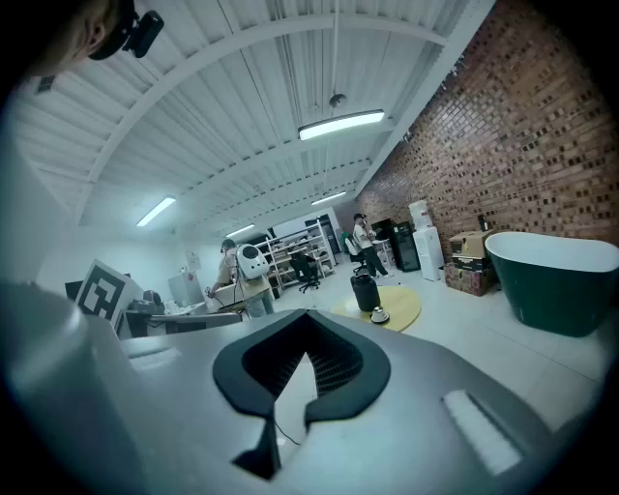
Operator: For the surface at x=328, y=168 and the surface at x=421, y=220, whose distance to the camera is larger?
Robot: The surface at x=328, y=168 is deeper.
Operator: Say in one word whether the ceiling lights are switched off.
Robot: No
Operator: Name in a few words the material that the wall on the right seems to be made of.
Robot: Brown brick
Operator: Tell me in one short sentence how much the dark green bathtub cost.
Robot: I can't tell the bathtub's price from a photo.
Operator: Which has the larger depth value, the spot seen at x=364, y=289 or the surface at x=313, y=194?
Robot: The surface at x=313, y=194, it's more distant.
